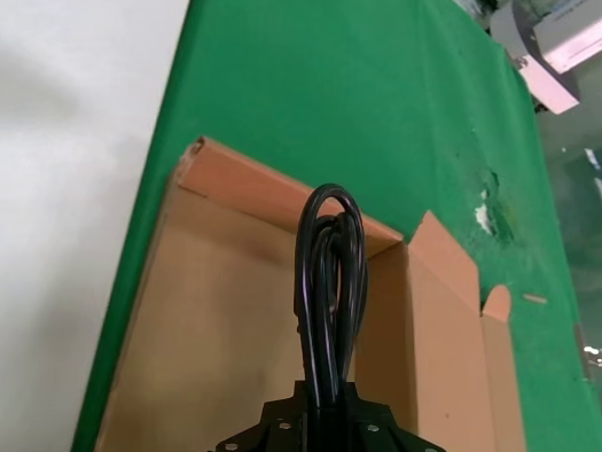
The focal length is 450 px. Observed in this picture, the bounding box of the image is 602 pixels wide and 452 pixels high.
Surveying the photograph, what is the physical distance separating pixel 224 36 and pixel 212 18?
17 millimetres

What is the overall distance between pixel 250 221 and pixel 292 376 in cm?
11.3

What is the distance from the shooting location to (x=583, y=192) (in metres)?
3.180

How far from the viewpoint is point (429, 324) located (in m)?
0.345

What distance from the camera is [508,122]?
0.717 m

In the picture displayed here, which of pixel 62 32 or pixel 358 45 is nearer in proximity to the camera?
pixel 62 32

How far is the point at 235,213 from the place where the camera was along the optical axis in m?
0.325

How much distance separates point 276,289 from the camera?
324mm

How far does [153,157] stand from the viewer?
299 mm

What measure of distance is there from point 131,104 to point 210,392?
19.4 cm

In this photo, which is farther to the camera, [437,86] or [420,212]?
[437,86]

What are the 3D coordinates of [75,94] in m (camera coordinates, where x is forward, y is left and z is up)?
(0.279, 0.141, 0.082)

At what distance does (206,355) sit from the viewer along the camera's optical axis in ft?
0.894

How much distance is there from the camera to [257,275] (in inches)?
12.48

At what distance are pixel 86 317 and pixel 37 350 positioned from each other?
1.09 inches

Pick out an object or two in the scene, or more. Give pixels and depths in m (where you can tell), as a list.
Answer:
- cable [327,283]
- box floor [218,329]: 0.284 m

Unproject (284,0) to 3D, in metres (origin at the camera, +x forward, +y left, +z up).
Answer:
(0.462, 0.017, 0.232)

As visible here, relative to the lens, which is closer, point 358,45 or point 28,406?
point 28,406
